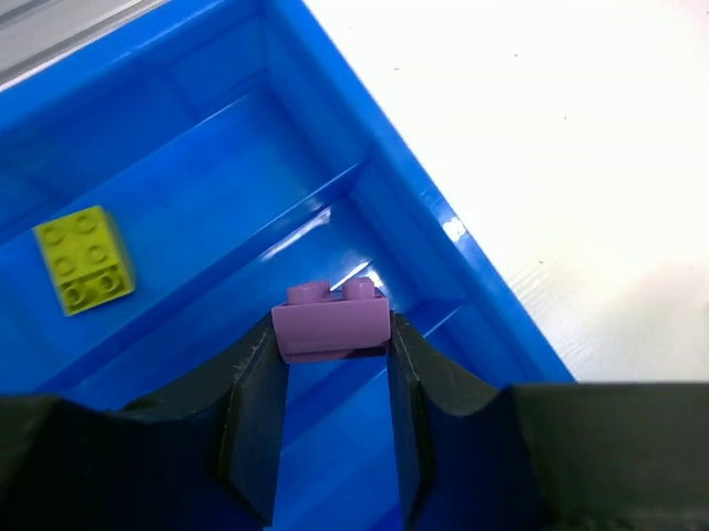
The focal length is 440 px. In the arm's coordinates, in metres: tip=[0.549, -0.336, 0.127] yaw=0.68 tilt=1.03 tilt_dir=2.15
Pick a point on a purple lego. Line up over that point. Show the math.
Purple lego: at (321, 325)
Where the gripper would land: (338, 320)
Offset right in the image: about -0.007 m
Offset up in the image: about -0.002 m
Image right, in the arm's axes = (cos(yaw), sin(yaw)) = (cos(0.68), sin(0.68)) = (0.778, 0.629)
Image up, in the arm's axes = (-sin(yaw), cos(yaw)) = (-0.629, 0.778)
Move = offset right * image right + offset up * image up = -0.007 * (0.778, 0.629) + (-0.002) * (-0.629, 0.778) = (-0.004, -0.006) m
New position = tip + move = (0.549, -0.336) + (-0.004, -0.006) = (0.545, -0.342) m
Distance to move = sqrt((-0.004)^2 + (-0.006)^2) = 0.007 m
Lined up to begin with (within 0.02 m)? 0.007 < 0.02, so yes
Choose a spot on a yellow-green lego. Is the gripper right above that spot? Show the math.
Yellow-green lego: at (86, 264)
Where the gripper would land: (338, 320)
Offset right in the image: about -0.115 m
Offset up in the image: about 0.030 m
Image right, in the arm's axes = (cos(yaw), sin(yaw)) = (cos(0.68), sin(0.68)) = (0.778, 0.629)
Image up, in the arm's axes = (-sin(yaw), cos(yaw)) = (-0.629, 0.778)
Move = offset right * image right + offset up * image up = -0.115 * (0.778, 0.629) + 0.030 * (-0.629, 0.778) = (-0.108, -0.049) m
New position = tip + move = (0.549, -0.336) + (-0.108, -0.049) = (0.441, -0.385) m
Distance to move = sqrt((-0.108)^2 + (-0.049)^2) = 0.119 m
Lined up (within 0.02 m)? 0.119 >= 0.02, so no
